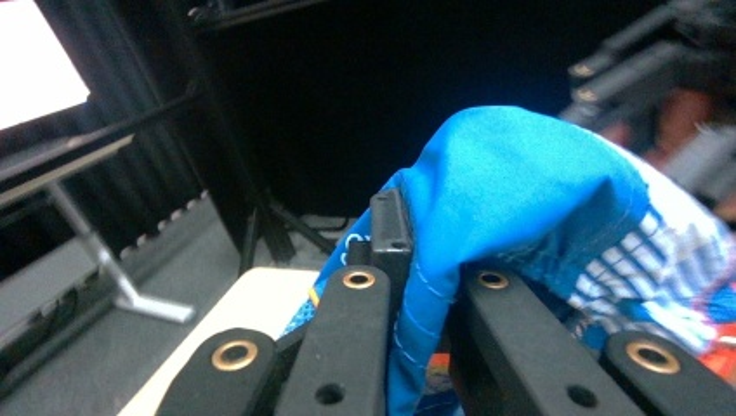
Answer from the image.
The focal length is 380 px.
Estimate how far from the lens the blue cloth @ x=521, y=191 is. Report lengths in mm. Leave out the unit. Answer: 72
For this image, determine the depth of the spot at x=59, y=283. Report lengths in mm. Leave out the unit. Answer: 1425
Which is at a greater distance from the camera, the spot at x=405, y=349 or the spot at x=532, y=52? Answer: spot at x=532, y=52
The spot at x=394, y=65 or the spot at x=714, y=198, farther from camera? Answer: spot at x=394, y=65
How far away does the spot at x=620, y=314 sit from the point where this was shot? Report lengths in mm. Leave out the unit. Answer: 84
